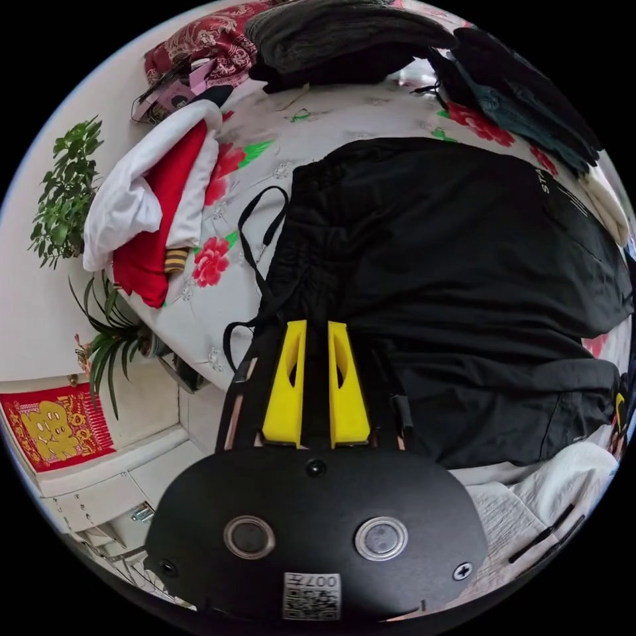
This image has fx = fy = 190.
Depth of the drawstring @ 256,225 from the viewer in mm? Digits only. 214
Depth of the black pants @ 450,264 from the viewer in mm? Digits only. 141
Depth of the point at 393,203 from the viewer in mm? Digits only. 153
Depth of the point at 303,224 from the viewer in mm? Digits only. 186
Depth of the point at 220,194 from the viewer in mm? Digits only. 234
